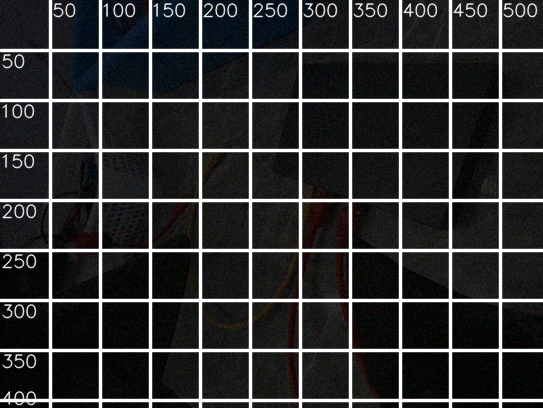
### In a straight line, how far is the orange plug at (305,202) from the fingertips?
14.6 cm

